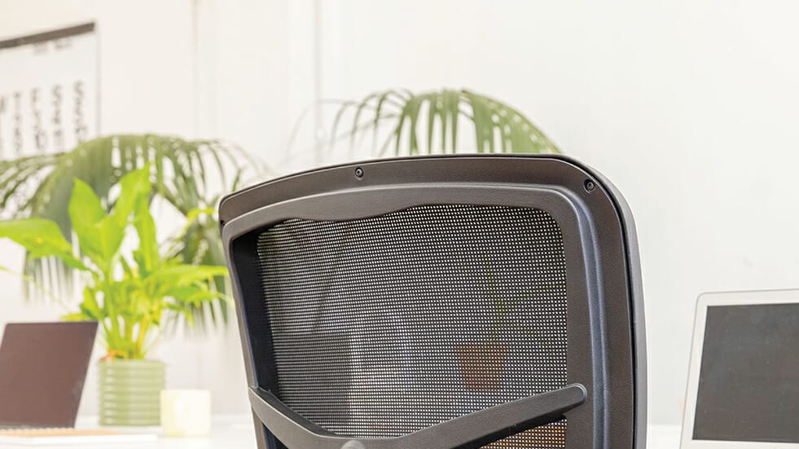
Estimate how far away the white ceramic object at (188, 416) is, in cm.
349.5
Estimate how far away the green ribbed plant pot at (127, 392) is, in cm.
376.0
